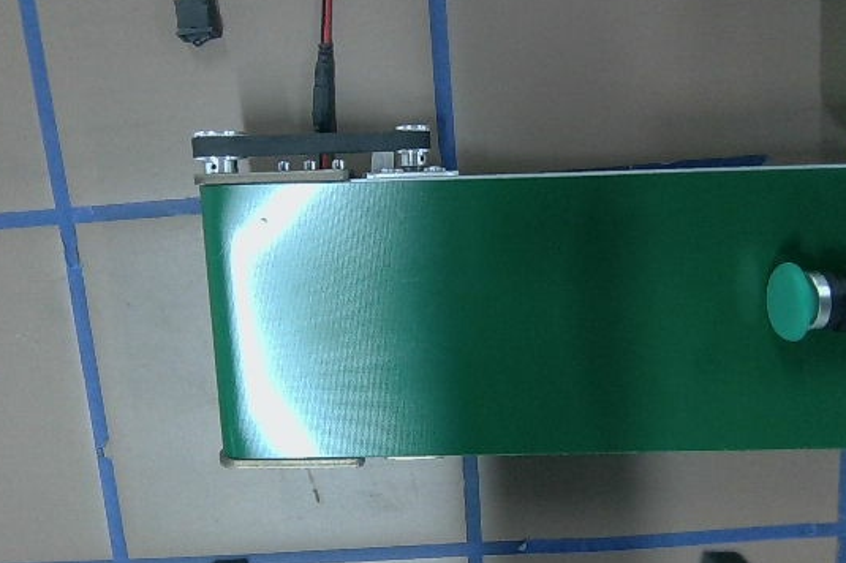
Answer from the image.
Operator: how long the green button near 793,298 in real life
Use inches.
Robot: About 1.5in
